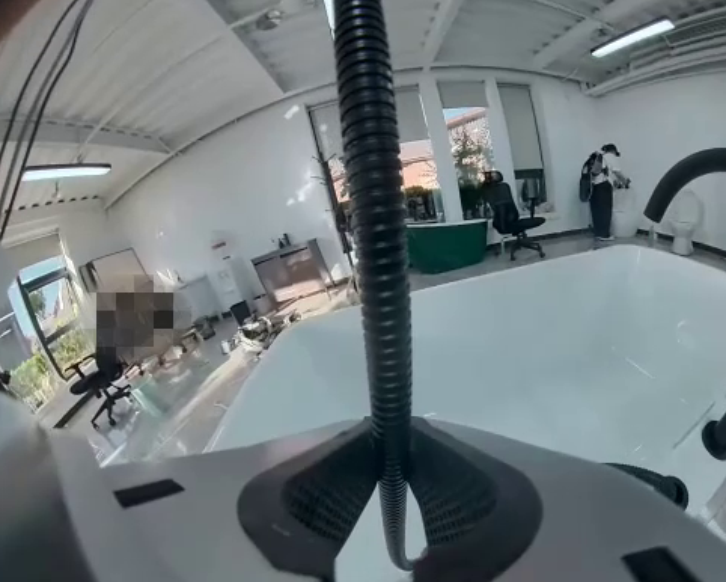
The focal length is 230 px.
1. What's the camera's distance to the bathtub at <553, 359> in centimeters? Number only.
63
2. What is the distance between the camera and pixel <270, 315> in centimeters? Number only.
292
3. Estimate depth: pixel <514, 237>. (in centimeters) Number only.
299
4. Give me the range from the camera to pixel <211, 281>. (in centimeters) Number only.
344
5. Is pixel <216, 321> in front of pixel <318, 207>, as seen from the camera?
no
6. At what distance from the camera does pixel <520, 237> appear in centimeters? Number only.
267
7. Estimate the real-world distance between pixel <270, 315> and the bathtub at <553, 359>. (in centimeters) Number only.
298
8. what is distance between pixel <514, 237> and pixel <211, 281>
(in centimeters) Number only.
482
